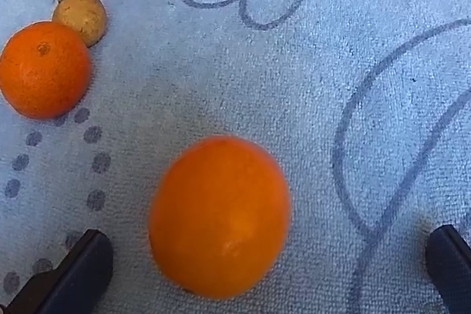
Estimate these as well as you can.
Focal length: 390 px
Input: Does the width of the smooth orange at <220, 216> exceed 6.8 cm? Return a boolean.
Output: False
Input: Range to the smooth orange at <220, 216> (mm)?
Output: 88 mm.
